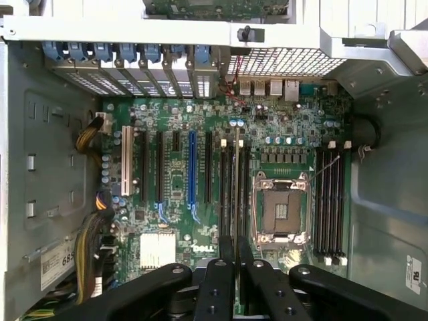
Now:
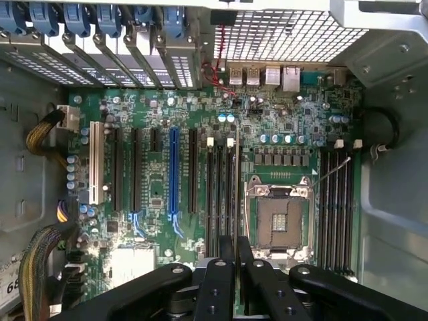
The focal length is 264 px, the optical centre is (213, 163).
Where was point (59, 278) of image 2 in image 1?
[97, 257]
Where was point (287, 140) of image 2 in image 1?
[288, 142]
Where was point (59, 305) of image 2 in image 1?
[101, 278]
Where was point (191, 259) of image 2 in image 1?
[206, 243]
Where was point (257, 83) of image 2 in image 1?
[262, 94]
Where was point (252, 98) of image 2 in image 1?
[258, 106]
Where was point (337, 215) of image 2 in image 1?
[330, 205]
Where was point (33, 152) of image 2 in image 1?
[80, 152]
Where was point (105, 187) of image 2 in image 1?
[135, 181]
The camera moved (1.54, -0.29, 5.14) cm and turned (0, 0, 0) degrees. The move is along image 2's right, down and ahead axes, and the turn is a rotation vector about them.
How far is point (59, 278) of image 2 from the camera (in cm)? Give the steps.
Same point in image 1: (97, 257)
Lens distortion: small
With the camera's turn undone = (97, 257) rotated by (0, 0, 0) degrees = (97, 257)
Disparity in x = 97 − 59 = 38 px
Pixels from centre = 97 − 213 = -116 px
Depth = (focal length × move right − pixels from centre × move ahead) / disparity = (264 × 1.54 − (-116) × 5.14) / 38 = (406.56 − (-596.24)) / 38 = 1002.8 / 38 = 26.4 cm
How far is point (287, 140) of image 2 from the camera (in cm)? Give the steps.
Same point in image 1: (288, 142)
Lens distortion: small
With the camera's turn undone = (288, 142) rotated by (0, 0, 0) degrees = (288, 142)
Disparity in y = 142 − 140 = 2 px, too small to triangulate
Depth by eye ≈ 28.1 cm
